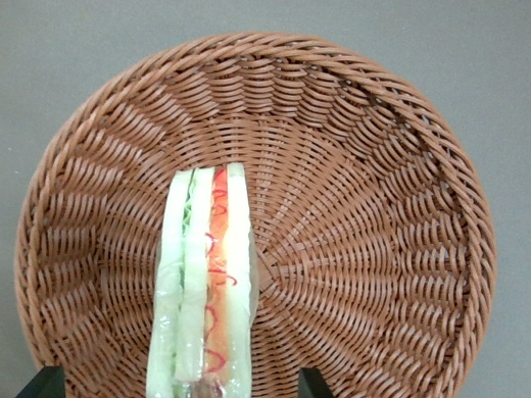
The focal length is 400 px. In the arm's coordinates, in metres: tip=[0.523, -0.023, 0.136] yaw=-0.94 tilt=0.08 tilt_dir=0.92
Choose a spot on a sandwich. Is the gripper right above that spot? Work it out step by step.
Sandwich: pixel (199, 303)
Spot straight below the gripper: (187, 360)
Error right in the picture ≈ 0.005 m
Error up in the picture ≈ 0.021 m
Picture right, in the arm's axes = (cos(yaw), sin(yaw)) = (cos(-0.94), sin(-0.94)) = (0.590, -0.808)
Picture up, in the arm's axes = (-sin(yaw), cos(yaw)) = (0.808, 0.590)
Move = error right × picture right + error up × picture up = 0.005 × (0.590, -0.808) + 0.021 × (0.808, 0.590) = (0.020, 0.008) m
New position = tip + move = (0.523, -0.023) + (0.020, 0.008) = (0.543, -0.015) m
Distance to move = √(0.020² + 0.008²) = 0.022 m
Lined up (within 0.02 m)? 0.022 ≥ 0.02, so no
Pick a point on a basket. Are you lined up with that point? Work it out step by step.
Basket: pixel (375, 252)
Spot straight below the gripper: (187, 360)
Error right in the picture ≈ 0.123 m
Error up in the picture ≈ 0.036 m
Picture right, in the arm's axes = (cos(yaw), sin(yaw)) = (cos(-0.94), sin(-0.94)) = (0.590, -0.808)
Picture up, in the arm's axes = (-sin(yaw), cos(yaw)) = (0.808, 0.590)
Move = error right × picture right + error up × picture up = 0.123 × (0.590, -0.808) + 0.036 × (0.808, 0.590) = (0.102, -0.078) m
New position = tip + move = (0.523, -0.023) + (0.102, -0.078) = (0.625, -0.101) m
Distance to move = √(0.102² + (-0.078)²) = 0.128 m
Lined up (within 0.02 m)? 0.128 ≥ 0.02, so no
